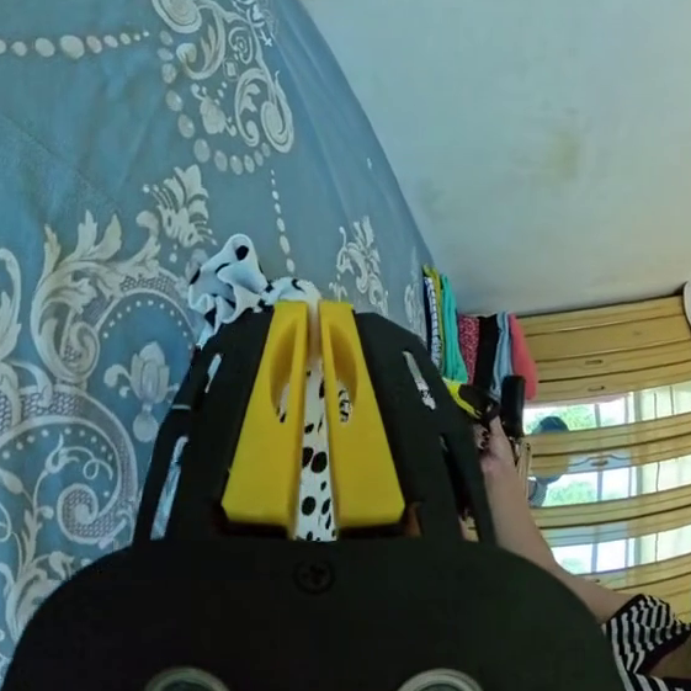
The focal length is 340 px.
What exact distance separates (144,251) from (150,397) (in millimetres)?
114

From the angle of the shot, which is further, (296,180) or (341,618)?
(296,180)

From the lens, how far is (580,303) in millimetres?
2017

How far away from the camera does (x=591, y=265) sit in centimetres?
155.2

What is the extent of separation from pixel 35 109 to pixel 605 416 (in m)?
2.654

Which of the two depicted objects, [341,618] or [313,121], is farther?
[313,121]

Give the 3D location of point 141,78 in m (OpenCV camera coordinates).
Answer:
(-0.177, -0.234, 0.210)

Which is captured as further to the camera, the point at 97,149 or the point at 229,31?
the point at 229,31

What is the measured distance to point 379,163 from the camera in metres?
0.868

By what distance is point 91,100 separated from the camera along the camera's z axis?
172 mm

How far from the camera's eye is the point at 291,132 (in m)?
0.453

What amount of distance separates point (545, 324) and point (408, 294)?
1.578 m

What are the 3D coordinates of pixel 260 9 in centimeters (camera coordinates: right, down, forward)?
(-12.3, -53.2, 37.0)

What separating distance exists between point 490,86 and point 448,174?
35.4cm

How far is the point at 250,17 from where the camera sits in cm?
35.0

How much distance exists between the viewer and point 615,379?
1.813m

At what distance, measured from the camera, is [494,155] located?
3.103ft

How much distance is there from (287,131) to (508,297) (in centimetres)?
186.7

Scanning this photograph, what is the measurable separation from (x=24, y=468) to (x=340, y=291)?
50.8 centimetres

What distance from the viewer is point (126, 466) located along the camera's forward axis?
208mm

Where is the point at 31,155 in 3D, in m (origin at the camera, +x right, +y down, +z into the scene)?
(-0.199, -0.117, 0.138)

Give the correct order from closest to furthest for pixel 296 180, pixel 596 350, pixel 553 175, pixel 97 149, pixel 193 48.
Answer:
pixel 97 149
pixel 193 48
pixel 296 180
pixel 553 175
pixel 596 350

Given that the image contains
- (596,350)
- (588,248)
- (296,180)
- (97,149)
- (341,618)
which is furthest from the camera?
(596,350)
